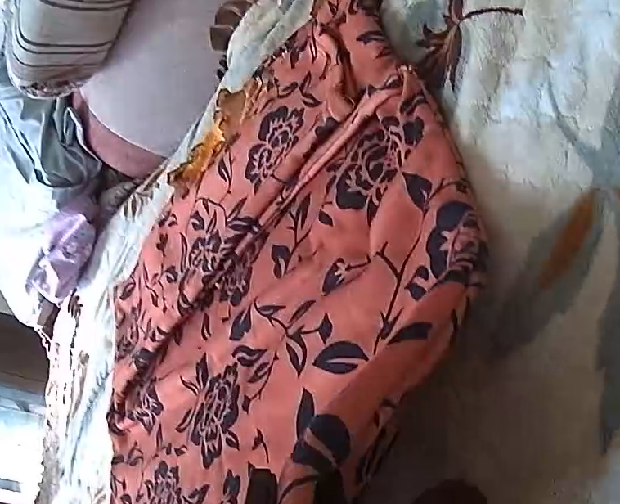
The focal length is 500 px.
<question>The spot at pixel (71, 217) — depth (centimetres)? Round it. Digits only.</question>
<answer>82</answer>
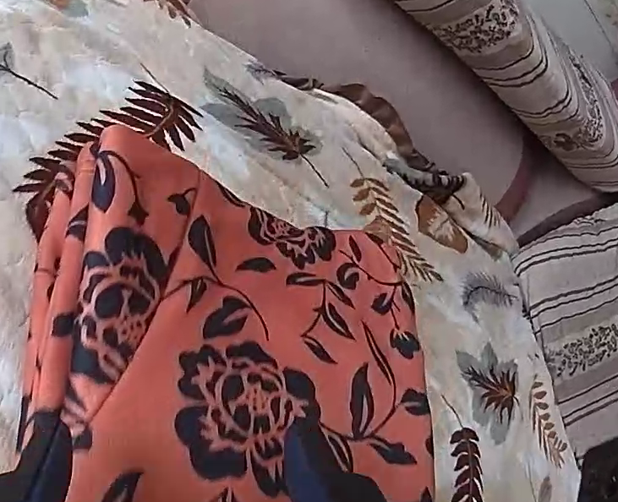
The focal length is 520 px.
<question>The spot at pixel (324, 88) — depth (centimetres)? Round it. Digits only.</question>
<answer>68</answer>
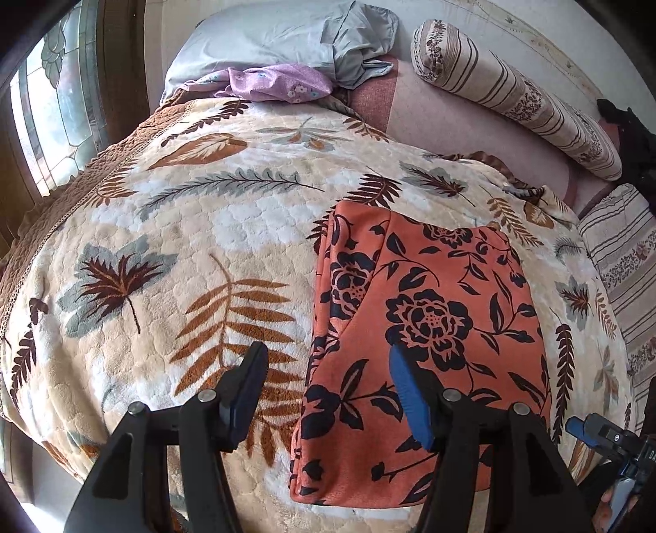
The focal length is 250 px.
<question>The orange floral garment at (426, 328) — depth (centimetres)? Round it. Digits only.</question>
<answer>18</answer>
